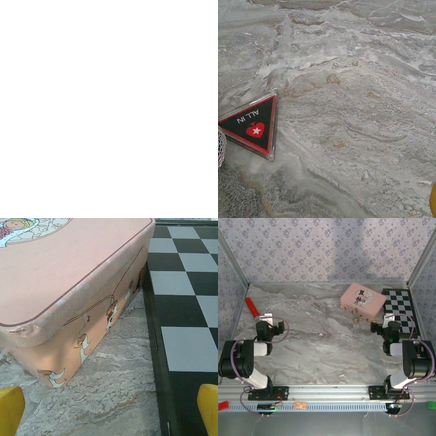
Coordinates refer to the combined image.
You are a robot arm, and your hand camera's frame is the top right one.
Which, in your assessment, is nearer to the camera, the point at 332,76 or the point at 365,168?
the point at 365,168

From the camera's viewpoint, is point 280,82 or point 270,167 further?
point 280,82

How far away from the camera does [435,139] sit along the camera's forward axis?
6.97 inches

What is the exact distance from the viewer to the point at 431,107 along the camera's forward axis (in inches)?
7.77

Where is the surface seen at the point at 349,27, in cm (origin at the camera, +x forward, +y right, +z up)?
(28.1, 2.9, 10.4)

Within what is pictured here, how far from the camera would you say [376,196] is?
149 millimetres

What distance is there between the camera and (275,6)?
1.050 feet

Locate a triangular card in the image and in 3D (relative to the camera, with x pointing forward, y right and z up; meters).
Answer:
(253,126), at (0.178, -0.061, -0.014)

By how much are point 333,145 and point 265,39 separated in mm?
169

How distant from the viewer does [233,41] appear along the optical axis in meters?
0.268

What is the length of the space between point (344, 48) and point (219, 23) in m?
0.180

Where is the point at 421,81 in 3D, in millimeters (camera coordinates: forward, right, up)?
(218, 93, 27)

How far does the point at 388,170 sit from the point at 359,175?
22 mm

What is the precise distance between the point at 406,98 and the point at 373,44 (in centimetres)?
8.7

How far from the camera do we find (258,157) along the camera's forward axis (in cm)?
16.8

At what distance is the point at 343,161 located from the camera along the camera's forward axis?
0.166 meters

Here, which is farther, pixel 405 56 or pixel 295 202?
pixel 405 56

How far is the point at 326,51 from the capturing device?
250mm
